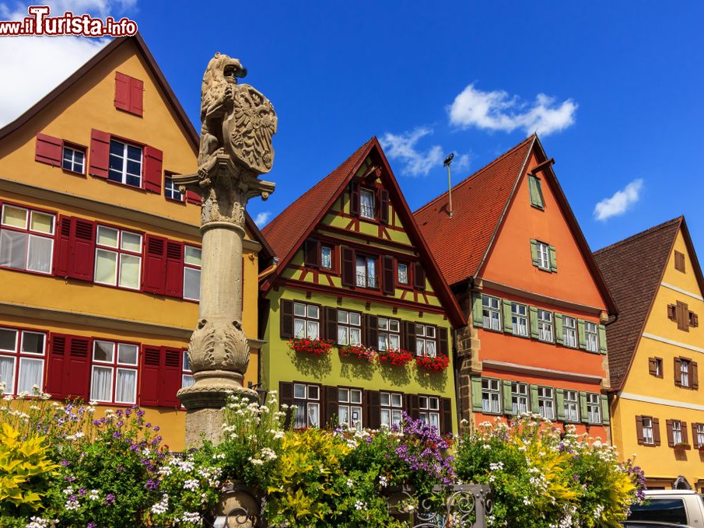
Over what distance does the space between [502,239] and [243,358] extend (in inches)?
689

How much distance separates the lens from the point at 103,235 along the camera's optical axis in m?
18.2

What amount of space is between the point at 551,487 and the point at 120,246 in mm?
11255

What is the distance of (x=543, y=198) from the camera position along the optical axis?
2833 cm

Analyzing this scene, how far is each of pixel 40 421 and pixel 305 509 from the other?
288 cm

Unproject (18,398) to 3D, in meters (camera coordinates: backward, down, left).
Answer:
(-8.98, 1.42, 3.52)

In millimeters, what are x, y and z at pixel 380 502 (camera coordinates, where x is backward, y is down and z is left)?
(-8840, 2500, -294)

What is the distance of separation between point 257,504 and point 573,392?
2060 cm

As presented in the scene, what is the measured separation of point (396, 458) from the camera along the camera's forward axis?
30.1 ft

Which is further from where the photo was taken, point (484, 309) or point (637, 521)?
point (484, 309)

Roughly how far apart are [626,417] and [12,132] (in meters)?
21.3

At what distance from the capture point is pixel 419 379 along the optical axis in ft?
75.7

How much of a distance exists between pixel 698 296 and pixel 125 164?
2478 centimetres

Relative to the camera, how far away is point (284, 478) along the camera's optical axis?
8067 millimetres

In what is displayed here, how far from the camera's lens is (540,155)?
28427 mm

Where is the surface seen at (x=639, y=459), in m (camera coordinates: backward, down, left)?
(-28.32, 6.58, -9.70)

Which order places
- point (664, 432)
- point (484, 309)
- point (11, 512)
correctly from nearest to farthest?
point (11, 512)
point (484, 309)
point (664, 432)

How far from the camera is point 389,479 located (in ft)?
30.0

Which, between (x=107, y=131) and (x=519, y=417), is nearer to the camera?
(x=519, y=417)

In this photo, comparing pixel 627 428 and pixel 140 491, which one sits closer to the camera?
pixel 140 491

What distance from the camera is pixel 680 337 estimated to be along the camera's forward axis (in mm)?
32413

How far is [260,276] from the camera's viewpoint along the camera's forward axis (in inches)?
824

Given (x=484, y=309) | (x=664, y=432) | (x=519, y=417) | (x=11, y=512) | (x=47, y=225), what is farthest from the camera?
(x=664, y=432)
